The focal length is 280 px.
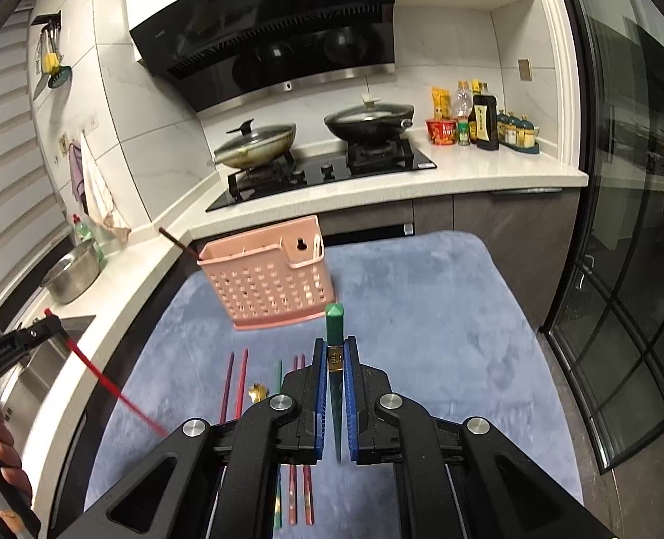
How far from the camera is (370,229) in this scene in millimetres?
794

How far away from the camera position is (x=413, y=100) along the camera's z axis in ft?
3.425

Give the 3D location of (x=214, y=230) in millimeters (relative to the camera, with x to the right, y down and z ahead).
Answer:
(-353, -119, 792)

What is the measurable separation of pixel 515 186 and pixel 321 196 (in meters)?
0.563

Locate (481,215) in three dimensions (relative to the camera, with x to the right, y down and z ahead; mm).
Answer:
(443, -165, 740)

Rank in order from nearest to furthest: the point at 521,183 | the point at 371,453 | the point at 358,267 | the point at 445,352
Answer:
the point at 371,453 < the point at 445,352 < the point at 358,267 < the point at 521,183

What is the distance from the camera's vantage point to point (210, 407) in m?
0.342

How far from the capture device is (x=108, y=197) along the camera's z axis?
705mm

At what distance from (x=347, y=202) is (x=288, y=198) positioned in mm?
174

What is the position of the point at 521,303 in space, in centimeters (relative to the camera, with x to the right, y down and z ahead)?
(76.4, 13.4, 94.4)

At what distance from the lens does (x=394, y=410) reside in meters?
0.068

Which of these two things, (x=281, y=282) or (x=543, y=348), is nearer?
(x=281, y=282)

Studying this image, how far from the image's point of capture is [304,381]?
0.283 ft

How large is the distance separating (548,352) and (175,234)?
160.3cm

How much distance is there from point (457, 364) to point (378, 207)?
519 mm

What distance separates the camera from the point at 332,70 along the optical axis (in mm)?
924

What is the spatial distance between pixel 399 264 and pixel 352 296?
4.50 inches

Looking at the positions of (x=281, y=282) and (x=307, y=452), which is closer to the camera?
(x=307, y=452)

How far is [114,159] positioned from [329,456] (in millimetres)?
983

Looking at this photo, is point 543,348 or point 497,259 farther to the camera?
point 543,348

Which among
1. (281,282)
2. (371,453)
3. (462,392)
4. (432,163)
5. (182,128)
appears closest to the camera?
(371,453)

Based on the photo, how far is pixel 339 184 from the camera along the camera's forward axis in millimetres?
784

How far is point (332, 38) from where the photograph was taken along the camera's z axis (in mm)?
784
